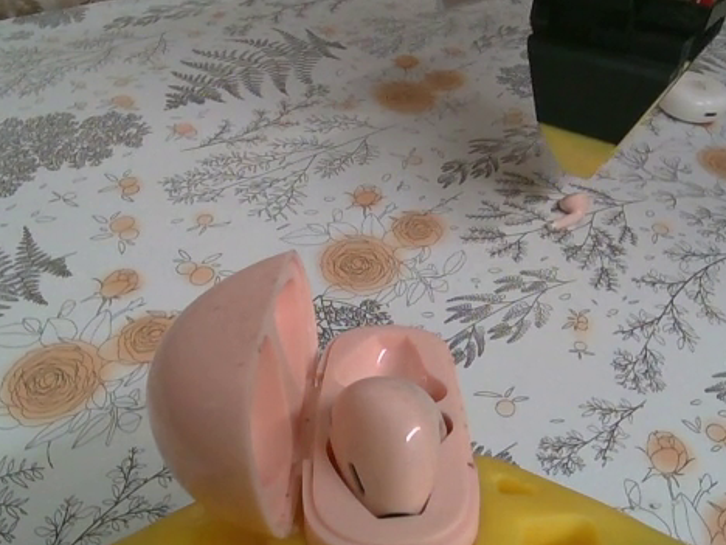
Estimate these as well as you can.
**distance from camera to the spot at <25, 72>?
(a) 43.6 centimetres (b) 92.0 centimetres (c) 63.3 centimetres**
a

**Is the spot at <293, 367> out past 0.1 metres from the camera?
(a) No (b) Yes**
a

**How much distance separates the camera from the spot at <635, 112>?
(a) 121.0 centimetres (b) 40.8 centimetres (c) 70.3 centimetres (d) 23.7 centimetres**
d

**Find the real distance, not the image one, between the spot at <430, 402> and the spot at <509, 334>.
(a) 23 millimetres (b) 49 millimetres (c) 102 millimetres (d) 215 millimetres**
d

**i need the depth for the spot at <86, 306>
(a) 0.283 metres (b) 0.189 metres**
a

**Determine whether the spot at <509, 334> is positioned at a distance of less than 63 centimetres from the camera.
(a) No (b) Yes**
b

